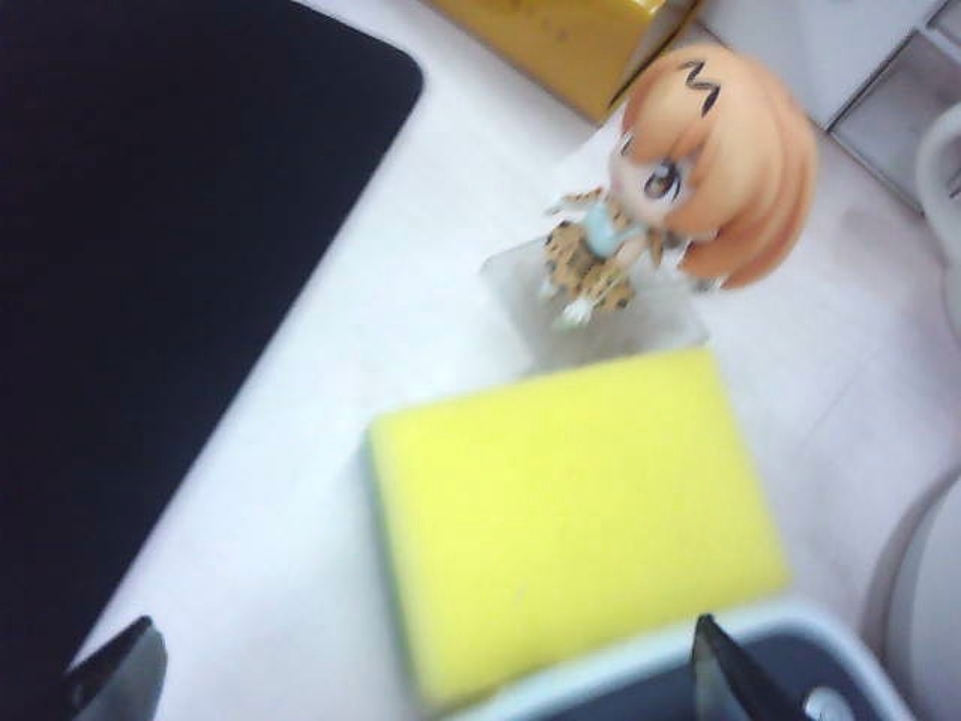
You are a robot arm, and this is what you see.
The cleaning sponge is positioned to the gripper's right.
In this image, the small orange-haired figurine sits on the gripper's right.
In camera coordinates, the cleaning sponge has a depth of 17.3 cm.
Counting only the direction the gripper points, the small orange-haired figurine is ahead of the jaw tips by 10.2 cm.
